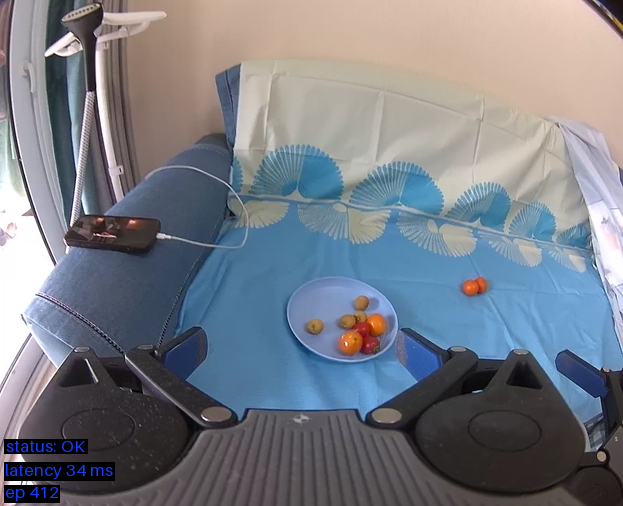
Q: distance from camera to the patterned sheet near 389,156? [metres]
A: I'd estimate 0.731 metres.
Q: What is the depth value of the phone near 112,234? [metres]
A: Estimated at 0.365 metres.
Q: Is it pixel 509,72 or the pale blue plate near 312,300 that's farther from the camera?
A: It would be pixel 509,72.
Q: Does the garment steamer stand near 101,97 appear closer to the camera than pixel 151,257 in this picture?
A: nope
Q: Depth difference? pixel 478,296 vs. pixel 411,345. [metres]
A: It's 0.450 metres deeper.
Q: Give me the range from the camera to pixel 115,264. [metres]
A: Somewhere near 0.339 metres.
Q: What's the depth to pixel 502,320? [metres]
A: It's about 0.512 metres away.
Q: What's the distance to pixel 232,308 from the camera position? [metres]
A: About 0.502 metres.
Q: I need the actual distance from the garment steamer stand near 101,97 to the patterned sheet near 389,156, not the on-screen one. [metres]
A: Approximately 0.833 metres.
